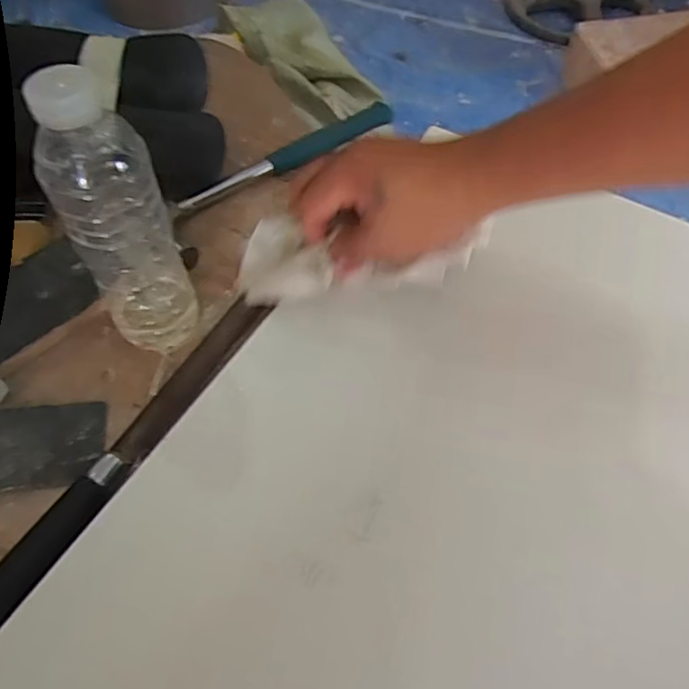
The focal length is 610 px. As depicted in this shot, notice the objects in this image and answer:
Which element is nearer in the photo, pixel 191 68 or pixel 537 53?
pixel 191 68

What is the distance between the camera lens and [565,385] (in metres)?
0.389

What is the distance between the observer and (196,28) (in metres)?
2.127

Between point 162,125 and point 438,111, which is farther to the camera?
point 438,111

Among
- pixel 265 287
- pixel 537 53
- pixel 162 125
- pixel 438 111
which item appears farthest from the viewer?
pixel 537 53

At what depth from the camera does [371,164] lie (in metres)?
0.365

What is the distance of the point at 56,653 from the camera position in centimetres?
30.1

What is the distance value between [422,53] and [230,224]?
5.704 ft

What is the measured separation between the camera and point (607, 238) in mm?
447

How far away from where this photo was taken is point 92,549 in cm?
32.5

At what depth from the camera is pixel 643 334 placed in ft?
1.335

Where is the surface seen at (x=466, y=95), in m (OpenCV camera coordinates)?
(0.355, -0.724, 1.777)

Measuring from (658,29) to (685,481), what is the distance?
1828 mm

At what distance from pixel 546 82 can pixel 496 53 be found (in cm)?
29.5

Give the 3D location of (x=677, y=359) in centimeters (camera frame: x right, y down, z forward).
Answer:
(21.4, 1.0, 39.2)

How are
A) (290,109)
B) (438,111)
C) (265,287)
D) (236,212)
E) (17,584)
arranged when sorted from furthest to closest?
(438,111) > (290,109) > (236,212) > (265,287) > (17,584)

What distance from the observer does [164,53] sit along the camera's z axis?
0.446 meters

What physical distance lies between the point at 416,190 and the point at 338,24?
1961 millimetres

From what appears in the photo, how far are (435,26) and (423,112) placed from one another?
567 millimetres

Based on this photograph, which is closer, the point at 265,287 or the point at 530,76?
the point at 265,287

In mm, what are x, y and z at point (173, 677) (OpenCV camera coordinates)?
(-86, 167, 307)

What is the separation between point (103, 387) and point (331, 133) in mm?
284

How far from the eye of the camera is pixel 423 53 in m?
1.967
